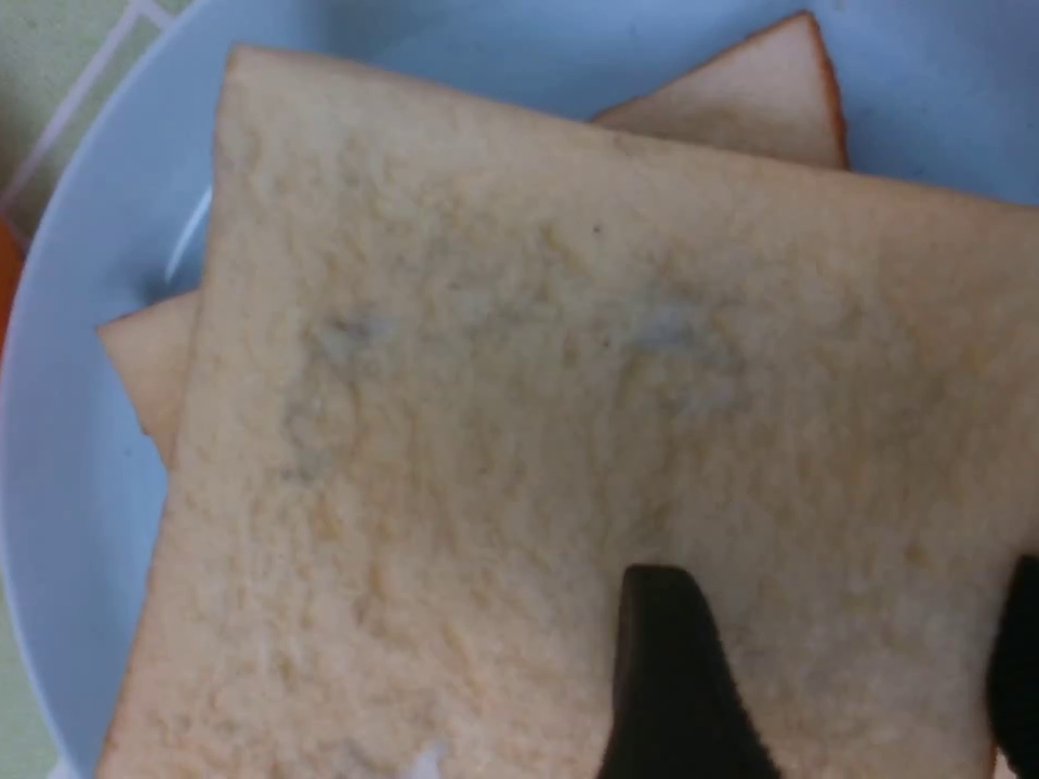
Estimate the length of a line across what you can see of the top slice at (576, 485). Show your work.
True span ≈ 10.1 cm
Edges: (181, 413), (1014, 565)
Apparent span = sqrt((1014 - 181)^2 + (565 - 413)^2) = 847 px
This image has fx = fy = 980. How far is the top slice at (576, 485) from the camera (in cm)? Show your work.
Depth = focal length * true span / apparent span = 980 * 10.1 / 847 = 11.7 cm
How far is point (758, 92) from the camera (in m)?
0.126
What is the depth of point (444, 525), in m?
0.121
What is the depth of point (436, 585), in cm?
12.1
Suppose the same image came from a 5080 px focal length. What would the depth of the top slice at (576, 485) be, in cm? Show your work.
Depth = focal length * true span / apparent span = 5080 * 10.1 / 847 = 60.6 cm
